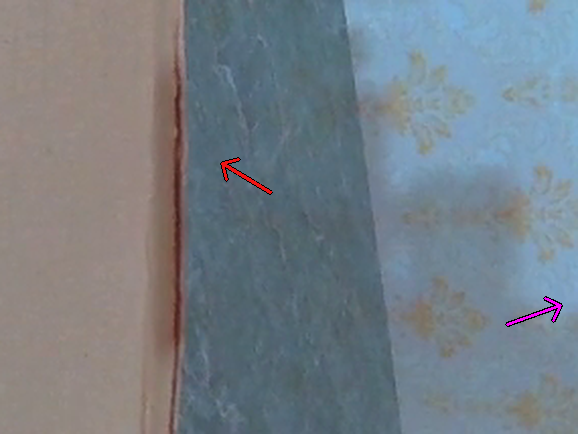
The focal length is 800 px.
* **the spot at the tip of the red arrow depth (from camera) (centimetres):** 32.7
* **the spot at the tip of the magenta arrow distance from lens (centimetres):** 50.0
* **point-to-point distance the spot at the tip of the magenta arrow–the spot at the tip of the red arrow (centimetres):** 26.7
